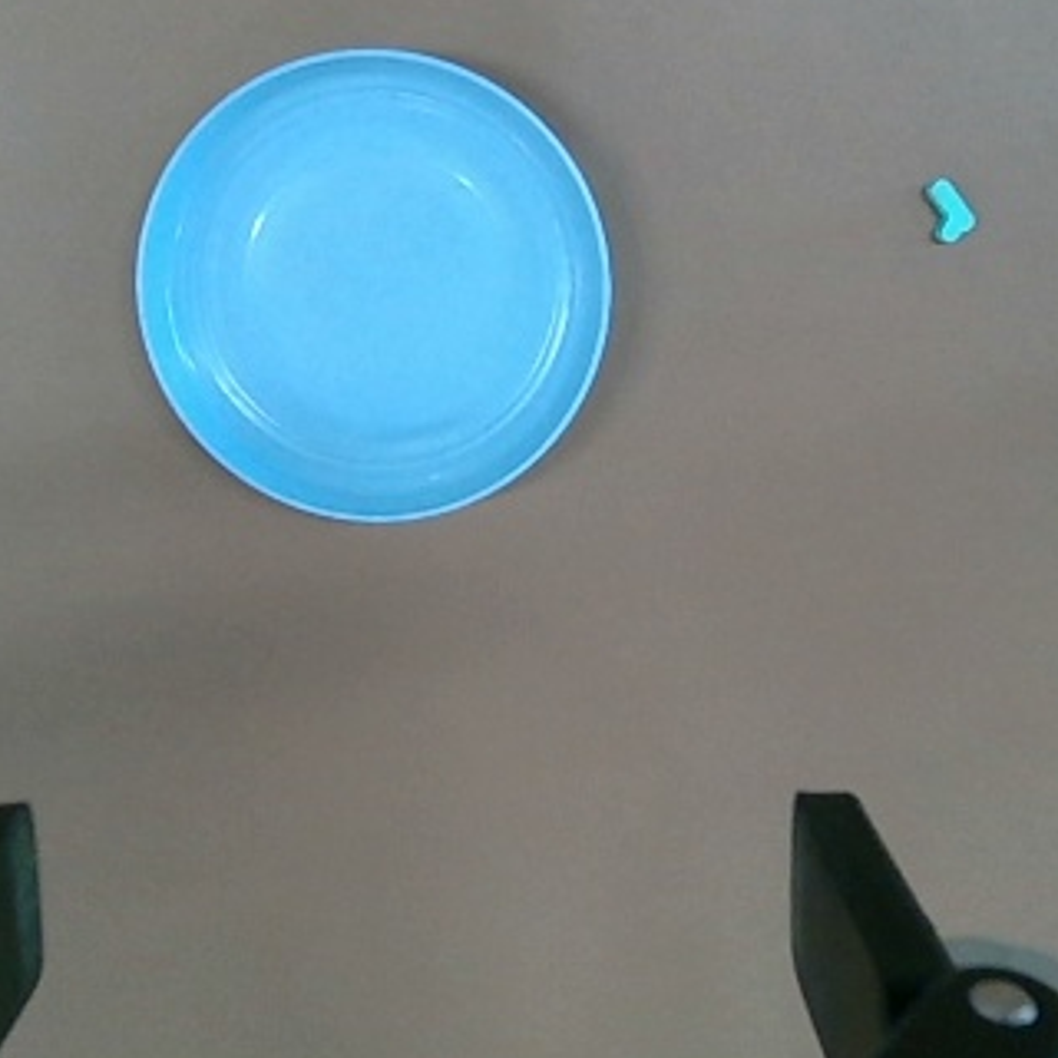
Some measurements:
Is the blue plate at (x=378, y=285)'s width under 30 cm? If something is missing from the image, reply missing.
yes
